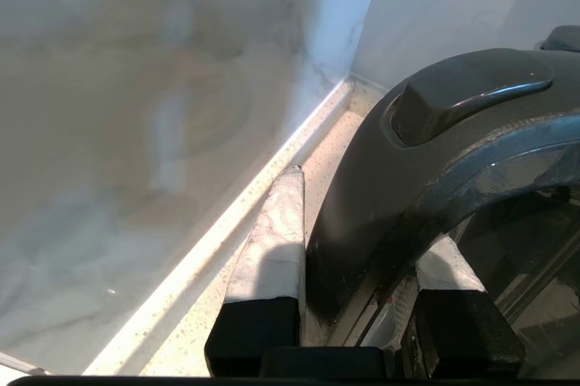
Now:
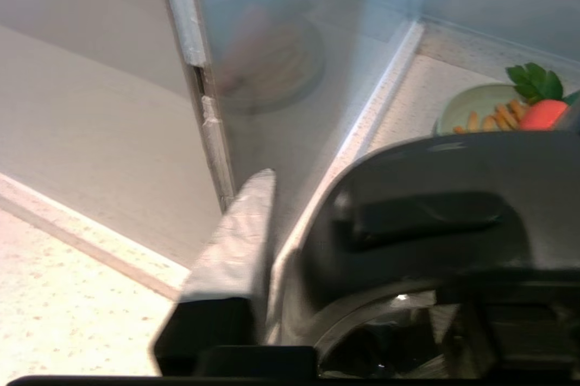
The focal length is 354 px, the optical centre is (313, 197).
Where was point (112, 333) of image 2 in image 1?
out of view
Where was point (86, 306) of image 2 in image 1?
out of view
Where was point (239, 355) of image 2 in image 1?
on the gripper
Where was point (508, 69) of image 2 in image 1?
hidden
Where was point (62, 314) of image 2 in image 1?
out of view
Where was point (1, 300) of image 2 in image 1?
out of view
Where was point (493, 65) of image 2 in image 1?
hidden
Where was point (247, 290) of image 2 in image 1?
on the gripper
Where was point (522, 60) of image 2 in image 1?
hidden
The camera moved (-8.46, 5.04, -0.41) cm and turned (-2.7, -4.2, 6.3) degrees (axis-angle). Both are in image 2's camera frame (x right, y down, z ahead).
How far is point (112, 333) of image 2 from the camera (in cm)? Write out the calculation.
Same point in image 1: out of view, so can't triangulate
Estimated depth ≈ 25.1 cm
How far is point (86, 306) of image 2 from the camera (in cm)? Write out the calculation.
Same point in image 1: out of view, so can't triangulate
Estimated depth ≈ 25.9 cm
